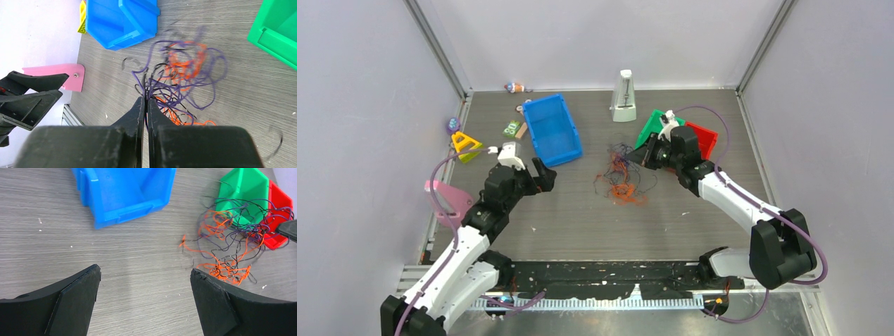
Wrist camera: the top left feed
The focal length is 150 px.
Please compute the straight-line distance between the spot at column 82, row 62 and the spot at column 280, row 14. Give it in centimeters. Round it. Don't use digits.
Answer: Sixty-five centimetres.
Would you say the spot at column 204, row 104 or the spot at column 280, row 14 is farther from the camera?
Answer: The spot at column 204, row 104.
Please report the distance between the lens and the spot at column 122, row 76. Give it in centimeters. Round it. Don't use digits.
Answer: Forty-four centimetres.
